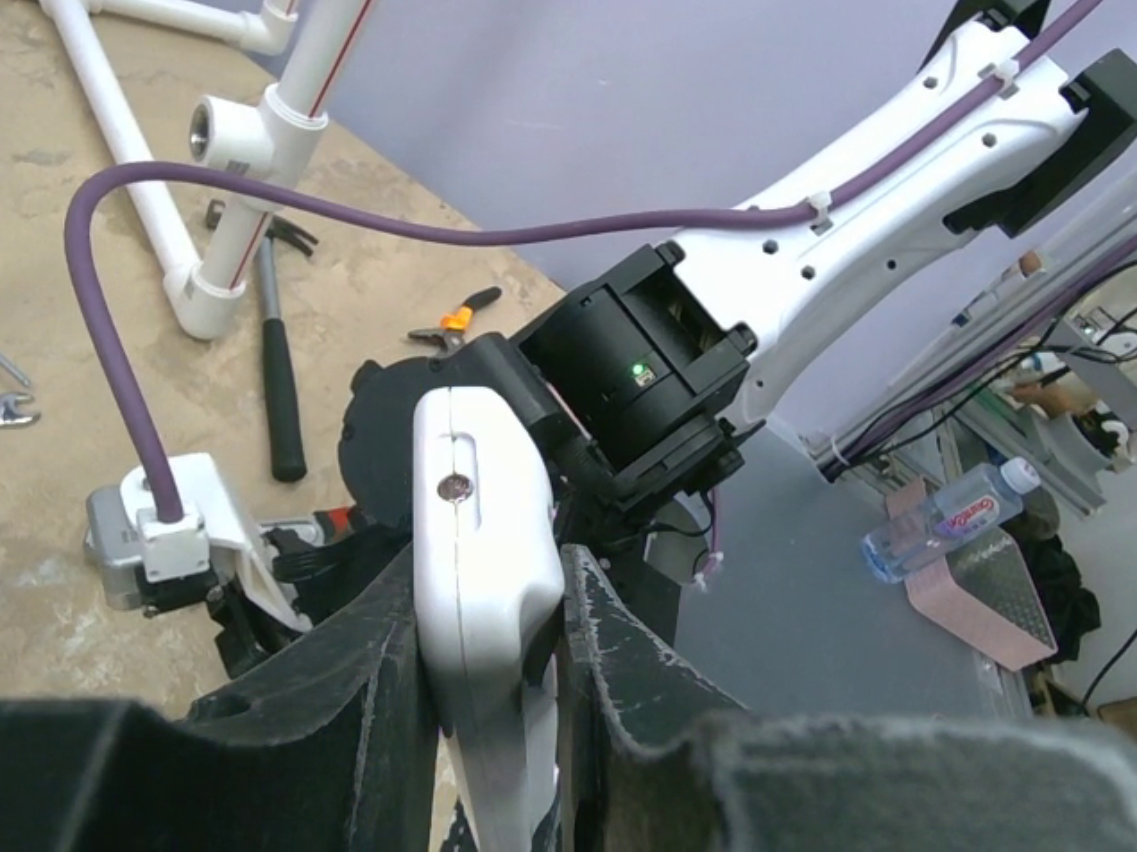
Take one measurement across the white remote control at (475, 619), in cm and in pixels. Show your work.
Real span ≈ 1.8 cm
Opposite edges: (418, 621), (552, 617)
Apparent span = √((552 - 418)² + (621 - 617)²) = 134 px
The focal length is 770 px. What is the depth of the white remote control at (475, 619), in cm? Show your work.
Distance from the camera = focal length · real span / apparent span = 770 · 1.8 / 134 = 10.3 cm
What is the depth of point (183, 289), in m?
0.482
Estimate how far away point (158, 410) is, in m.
0.459
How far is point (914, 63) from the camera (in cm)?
66.7
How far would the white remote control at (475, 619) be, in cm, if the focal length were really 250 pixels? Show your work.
Distance from the camera = focal length · real span / apparent span = 250 · 1.8 / 134 = 3.4 cm
